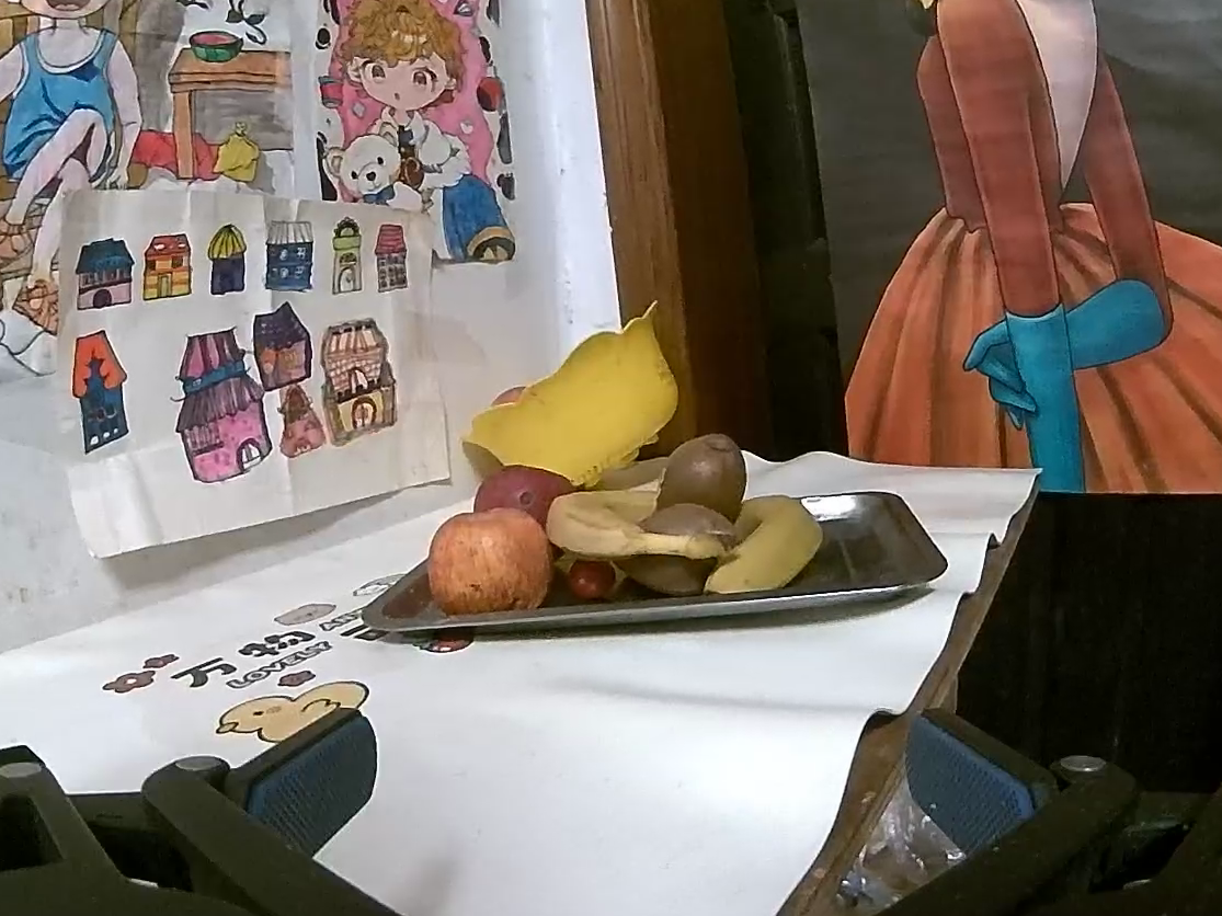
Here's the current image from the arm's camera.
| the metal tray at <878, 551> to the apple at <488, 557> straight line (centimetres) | 21.7 |
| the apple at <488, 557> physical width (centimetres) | 6.5 |
